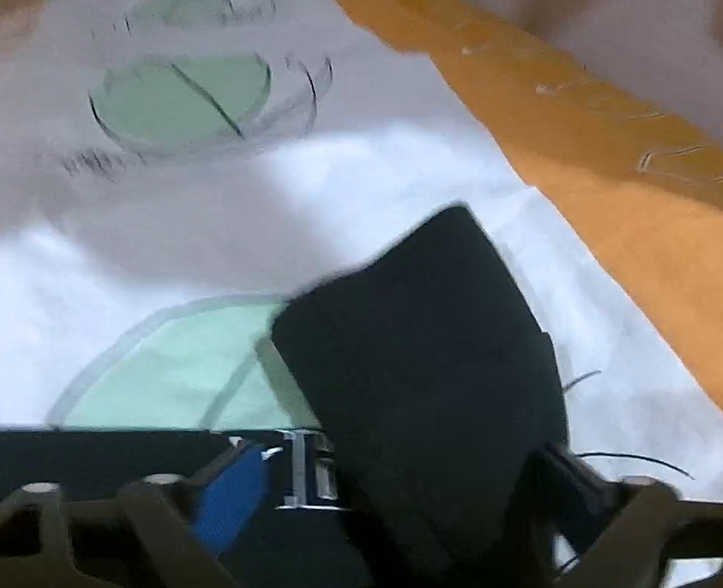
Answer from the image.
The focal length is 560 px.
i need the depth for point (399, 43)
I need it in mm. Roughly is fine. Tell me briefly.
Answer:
Roughly 368 millimeters from the viewpoint.
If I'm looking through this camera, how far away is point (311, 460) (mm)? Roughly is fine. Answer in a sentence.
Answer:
The depth is 138 millimeters.
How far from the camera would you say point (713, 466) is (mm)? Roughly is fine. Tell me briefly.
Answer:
144 millimeters from the camera.
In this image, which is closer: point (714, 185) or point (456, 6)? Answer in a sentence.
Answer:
I'd say point (714, 185).
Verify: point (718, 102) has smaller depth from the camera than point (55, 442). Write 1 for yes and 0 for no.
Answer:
0
